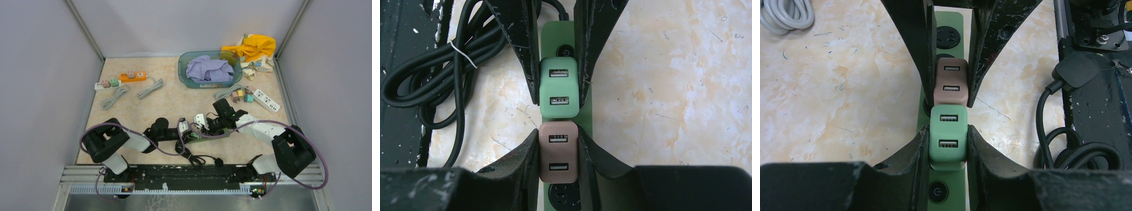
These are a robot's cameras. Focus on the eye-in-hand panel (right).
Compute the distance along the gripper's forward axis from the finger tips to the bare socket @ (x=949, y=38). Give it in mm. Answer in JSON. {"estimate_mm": 125}
